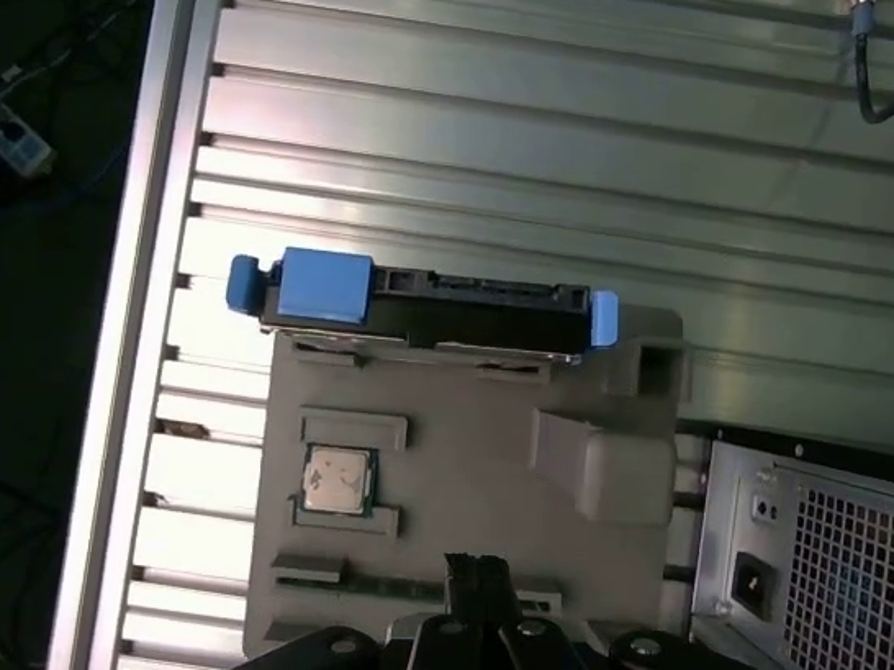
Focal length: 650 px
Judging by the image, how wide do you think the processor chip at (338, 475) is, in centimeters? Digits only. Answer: 3.4
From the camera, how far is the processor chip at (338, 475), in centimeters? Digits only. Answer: 33.2
